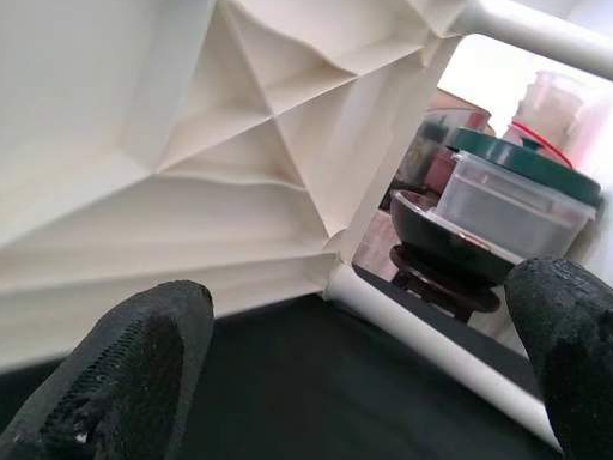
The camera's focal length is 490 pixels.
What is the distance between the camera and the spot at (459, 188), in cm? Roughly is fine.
98cm

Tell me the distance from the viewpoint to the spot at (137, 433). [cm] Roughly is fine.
7cm

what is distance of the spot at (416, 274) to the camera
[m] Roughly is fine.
1.08m

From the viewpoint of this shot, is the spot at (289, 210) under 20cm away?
no

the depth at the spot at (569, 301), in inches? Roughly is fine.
3in

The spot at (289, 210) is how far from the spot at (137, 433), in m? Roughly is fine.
0.33m

